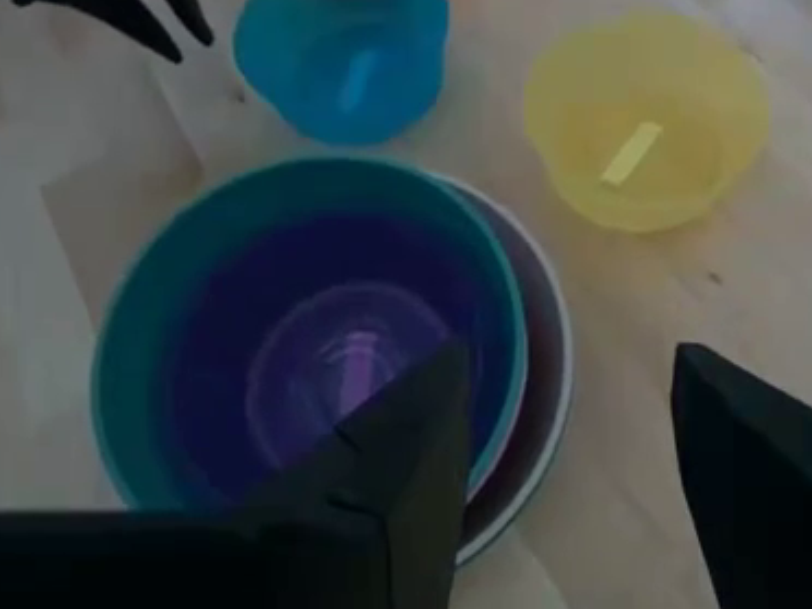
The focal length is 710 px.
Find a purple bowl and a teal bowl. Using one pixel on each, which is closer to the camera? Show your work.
Purple bowl: pixel (337, 350), depth: about 30.2 cm
Teal bowl: pixel (149, 350), depth: about 26.1 cm
Compare the depths: 26.1 < 30.2
Answer: teal bowl
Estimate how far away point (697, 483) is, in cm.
9.3
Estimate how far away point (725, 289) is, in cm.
34.8
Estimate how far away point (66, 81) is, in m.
0.45
